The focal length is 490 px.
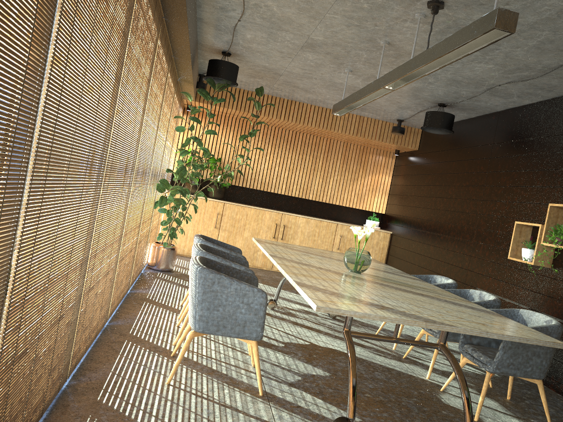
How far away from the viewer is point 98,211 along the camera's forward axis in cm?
338

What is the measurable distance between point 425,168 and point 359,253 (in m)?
5.19

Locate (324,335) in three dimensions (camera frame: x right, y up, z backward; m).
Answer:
(0.53, -1.52, -5.97)

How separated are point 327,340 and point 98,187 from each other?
346 centimetres

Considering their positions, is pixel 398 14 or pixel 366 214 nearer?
pixel 398 14

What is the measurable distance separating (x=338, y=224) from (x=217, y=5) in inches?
239

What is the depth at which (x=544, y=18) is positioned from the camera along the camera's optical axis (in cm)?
420

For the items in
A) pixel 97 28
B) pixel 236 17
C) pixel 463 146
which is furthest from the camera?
pixel 463 146

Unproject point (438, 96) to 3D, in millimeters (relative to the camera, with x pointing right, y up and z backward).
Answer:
(2368, 1721, -7357)

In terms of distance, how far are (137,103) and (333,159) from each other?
23.7 feet

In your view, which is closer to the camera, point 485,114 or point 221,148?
point 485,114

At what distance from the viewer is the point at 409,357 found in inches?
224

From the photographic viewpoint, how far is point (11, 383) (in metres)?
2.16

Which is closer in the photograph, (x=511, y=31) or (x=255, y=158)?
(x=511, y=31)

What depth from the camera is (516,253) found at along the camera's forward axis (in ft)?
20.5

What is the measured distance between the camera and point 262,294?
374cm

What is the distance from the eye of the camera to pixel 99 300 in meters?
4.13

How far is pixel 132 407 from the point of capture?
3.24 meters

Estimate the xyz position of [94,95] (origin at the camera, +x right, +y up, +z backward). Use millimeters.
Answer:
(-1027, 635, -2676)

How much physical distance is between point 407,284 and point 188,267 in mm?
4916

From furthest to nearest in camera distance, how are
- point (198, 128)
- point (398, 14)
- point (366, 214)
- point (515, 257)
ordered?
point (366, 214), point (198, 128), point (515, 257), point (398, 14)

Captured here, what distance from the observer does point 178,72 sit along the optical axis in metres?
7.10

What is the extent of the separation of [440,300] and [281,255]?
180 cm
